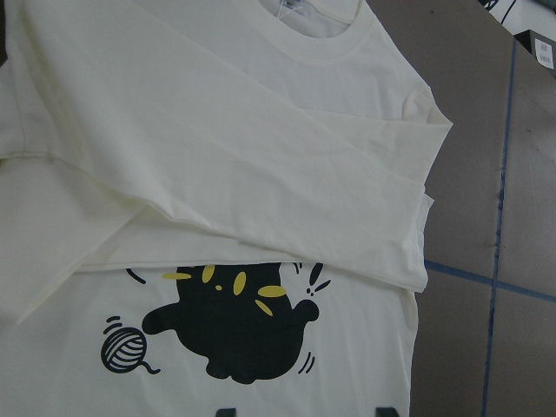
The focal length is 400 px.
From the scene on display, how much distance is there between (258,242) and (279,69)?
16.1 cm

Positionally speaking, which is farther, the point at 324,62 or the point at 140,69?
the point at 324,62

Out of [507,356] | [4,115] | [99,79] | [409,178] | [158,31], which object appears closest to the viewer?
[4,115]

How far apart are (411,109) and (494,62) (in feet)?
0.769

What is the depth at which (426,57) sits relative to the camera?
51.3cm

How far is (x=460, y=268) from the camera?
53.7 cm

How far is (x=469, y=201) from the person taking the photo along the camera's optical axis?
0.556 meters

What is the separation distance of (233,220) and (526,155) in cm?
56.0

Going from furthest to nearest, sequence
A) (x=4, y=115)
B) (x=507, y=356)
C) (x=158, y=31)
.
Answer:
(x=507, y=356)
(x=158, y=31)
(x=4, y=115)

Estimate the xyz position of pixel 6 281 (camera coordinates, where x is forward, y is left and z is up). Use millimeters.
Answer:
(244, 165, -43)

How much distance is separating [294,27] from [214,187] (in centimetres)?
18.1

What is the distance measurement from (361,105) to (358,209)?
114 mm

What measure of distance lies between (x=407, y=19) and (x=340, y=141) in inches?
7.98

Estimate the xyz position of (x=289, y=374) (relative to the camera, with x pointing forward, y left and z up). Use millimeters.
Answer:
(366, -10, -149)

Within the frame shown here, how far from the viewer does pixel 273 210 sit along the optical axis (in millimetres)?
362

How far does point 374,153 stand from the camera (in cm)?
44.7

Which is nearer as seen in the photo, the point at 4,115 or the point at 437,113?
the point at 4,115

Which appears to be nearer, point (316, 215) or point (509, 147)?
point (316, 215)

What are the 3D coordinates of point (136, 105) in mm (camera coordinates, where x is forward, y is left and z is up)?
(296, 104, 77)

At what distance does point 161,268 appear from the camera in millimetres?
302

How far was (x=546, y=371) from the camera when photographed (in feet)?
2.211

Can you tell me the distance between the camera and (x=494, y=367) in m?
0.576

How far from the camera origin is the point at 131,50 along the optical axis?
0.971 feet
